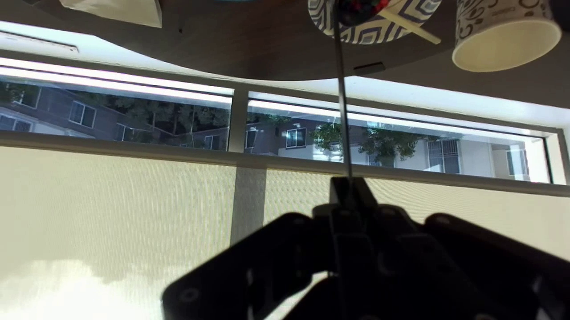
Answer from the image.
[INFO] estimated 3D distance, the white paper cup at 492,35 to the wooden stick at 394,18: 12.8 cm
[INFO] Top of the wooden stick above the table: 4.2 cm
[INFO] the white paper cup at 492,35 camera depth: 31.2 cm
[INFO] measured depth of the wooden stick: 40.7 cm
